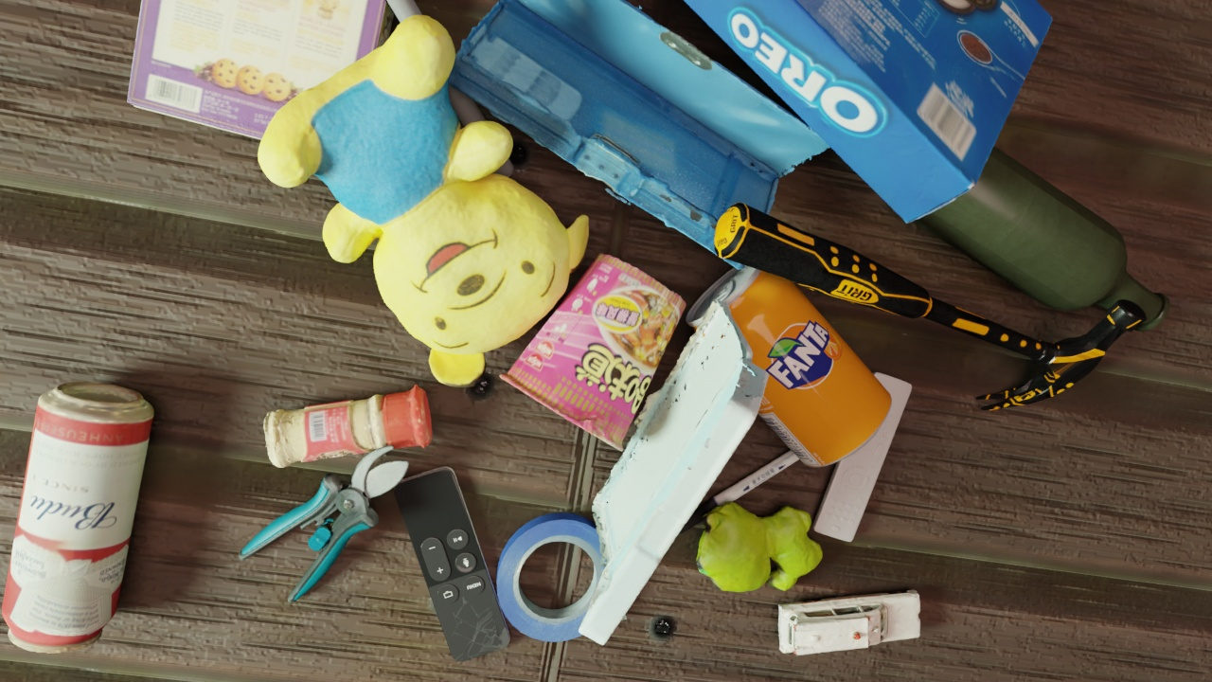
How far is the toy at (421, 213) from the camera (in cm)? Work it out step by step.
Opposite edges: (332, 74), (536, 323)
Real span across the view ≈ 20.4 cm
Span in the image = √((536 - 332)² + (323 - 74)²) = 322 px
Focal length ≈ 870 px
Distance from the camera = focal length × real span / span in the image = 870 × 20.4 / 322 = 55.1 cm
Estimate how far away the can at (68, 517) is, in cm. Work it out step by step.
Opposite edges: (100, 383), (53, 652)
Real span across the view ≈ 18.1 cm
Span in the image = √((100 - 53)² + (652 - 383)²) = 273 px
Distance from the camera = focal length × real span / span in the image = 870 × 18.1 / 273 = 57.7 cm
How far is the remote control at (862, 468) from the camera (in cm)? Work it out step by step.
Opposite edges: (893, 377), (831, 537)
Real span across the view ≈ 13.0 cm
Span in the image = √((893 - 831)² + (537 - 377)²) = 172 px
Distance from the camera = focal length × real span / span in the image = 870 × 13.0 / 172 = 65.8 cm
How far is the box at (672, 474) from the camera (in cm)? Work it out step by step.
Opposite edges: (752, 362), (578, 630)
Real span across the view ≈ 20.2 cm
Span in the image = √((752 - 578)² + (630 - 362)²) = 320 px
Distance from the camera = focal length × real span / span in the image = 870 × 20.2 / 320 = 54.9 cm
